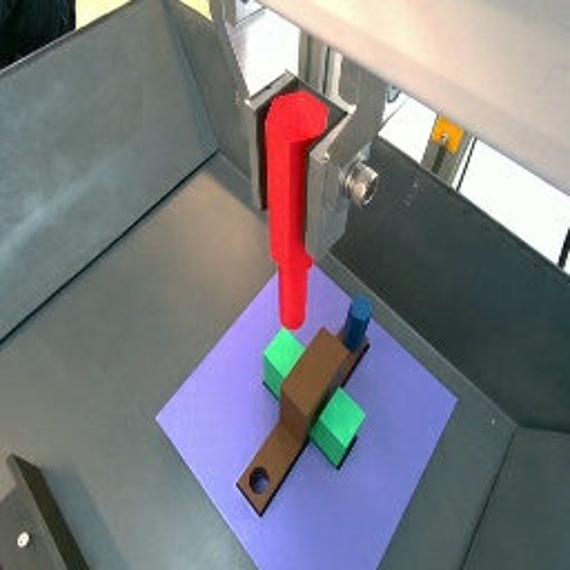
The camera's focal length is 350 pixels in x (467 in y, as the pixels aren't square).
**Find the distance between the blue peg at pixel 352,319 and point 368,286. Report lengths in mm. Reply in plain English.**
approx 159 mm

**how far is point 92,290 from point 417,446 in real life
Report lengths in mm. Reply in plain English.**
They're about 441 mm apart.

**How far is point 417,446 from me, looking through this camera? Report lengths in mm. Reply in plain English.**
Somewhere near 350 mm.

**Camera-to-point 92,290 range? Report lengths in mm. Reply in plain English.**
Around 487 mm.

**What depth does the camera see the blue peg at pixel 352,319 at? Report lengths in mm. Reply in plain English.**
Approximately 344 mm.

**Compute the depth of point 103,377 in camera coordinates. Report lengths in mm. Reply in plain English.**
About 434 mm from the camera.

**Looking at this photo, is point 350,435 farther from the camera than point 290,266?**
yep

